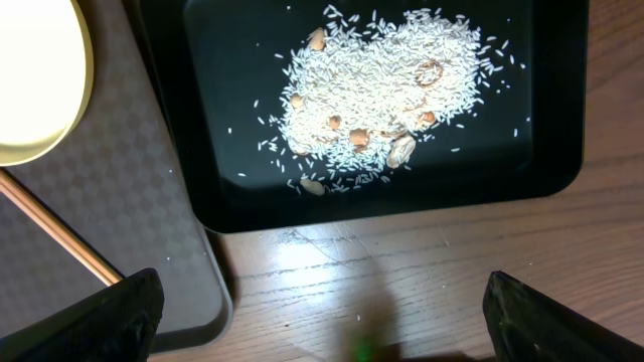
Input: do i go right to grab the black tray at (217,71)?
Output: No
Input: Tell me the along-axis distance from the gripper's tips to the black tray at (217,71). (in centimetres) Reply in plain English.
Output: The approach-axis offset between the TCP and the black tray at (217,71) is 19 cm.
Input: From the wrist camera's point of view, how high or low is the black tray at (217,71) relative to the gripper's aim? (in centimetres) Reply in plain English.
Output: In the wrist camera image, the vertical offset of the black tray at (217,71) from the gripper's pointing line is 4 cm up.
